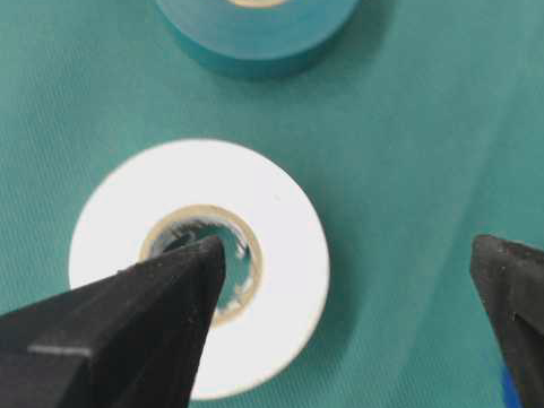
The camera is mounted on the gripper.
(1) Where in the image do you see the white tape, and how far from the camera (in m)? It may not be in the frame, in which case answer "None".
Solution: [287, 261], 0.219 m
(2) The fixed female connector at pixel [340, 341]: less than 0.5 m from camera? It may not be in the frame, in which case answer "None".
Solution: None
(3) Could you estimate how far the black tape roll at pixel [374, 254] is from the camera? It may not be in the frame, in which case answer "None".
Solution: None
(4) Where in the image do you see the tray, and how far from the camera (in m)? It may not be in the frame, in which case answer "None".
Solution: None
